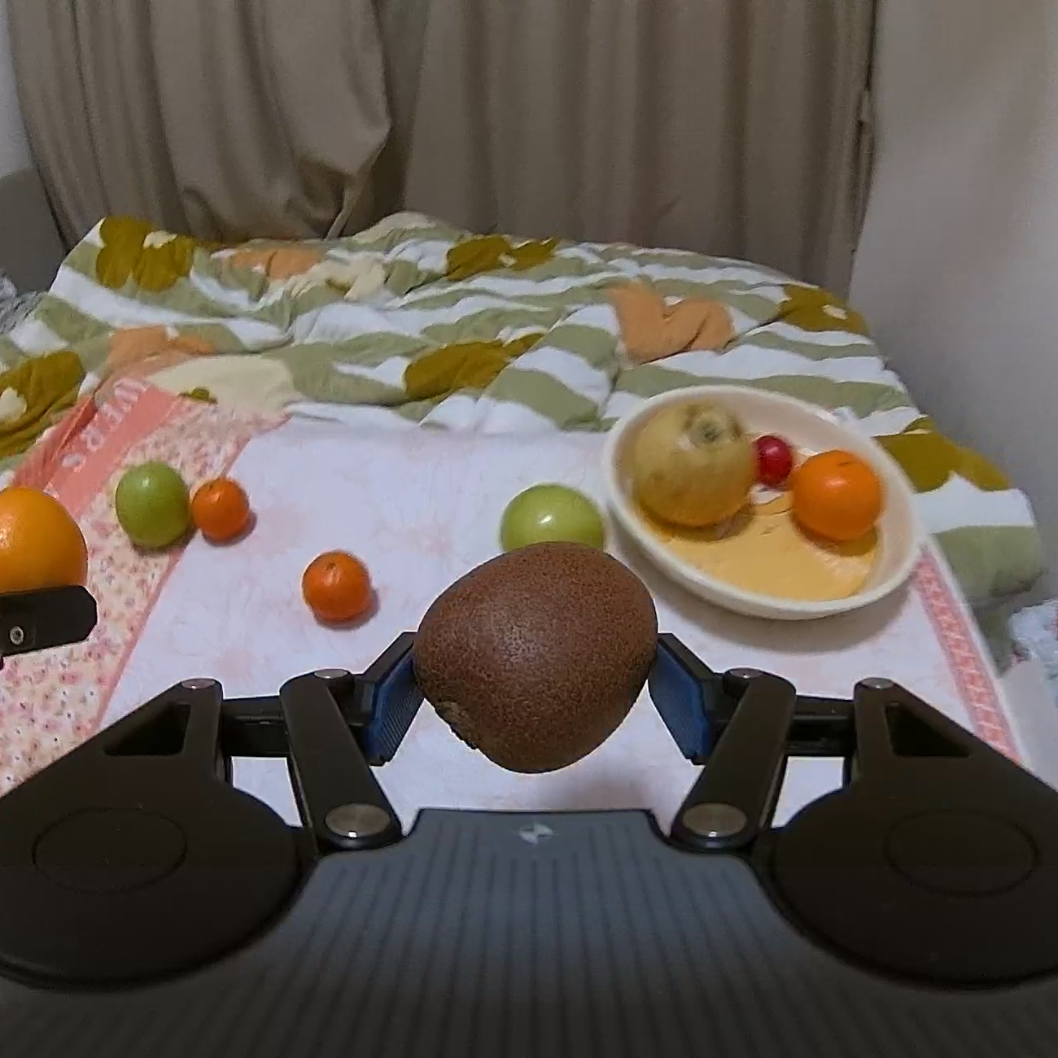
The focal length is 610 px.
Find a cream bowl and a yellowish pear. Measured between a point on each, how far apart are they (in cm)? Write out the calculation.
Cream bowl: at (895, 562), depth ≈ 30.1 cm
Yellowish pear: at (692, 469), depth ≈ 31.4 cm
Gap across the image ≈ 13.2 cm
Depth gap = 31.4 − 30.1 = 1.3 cm
Distance = √(gap across the image² + depth gap²) = √(13.2² + 1.3²) = 13.3 cm
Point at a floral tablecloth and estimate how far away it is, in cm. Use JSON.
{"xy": [444, 505], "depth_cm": 36.5}
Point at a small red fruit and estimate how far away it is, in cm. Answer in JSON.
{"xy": [774, 458], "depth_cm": 36.5}
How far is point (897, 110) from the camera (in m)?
0.902
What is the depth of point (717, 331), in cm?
92.3
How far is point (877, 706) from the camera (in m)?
0.079
